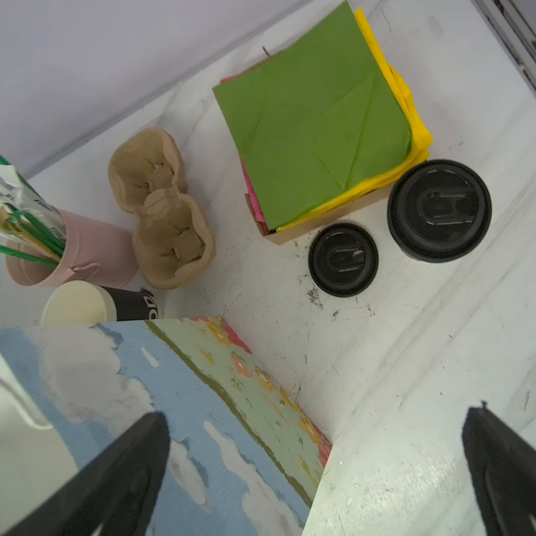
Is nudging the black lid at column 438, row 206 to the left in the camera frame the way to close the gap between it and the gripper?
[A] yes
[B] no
[A] yes

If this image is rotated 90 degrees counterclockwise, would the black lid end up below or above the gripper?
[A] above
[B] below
[A] above

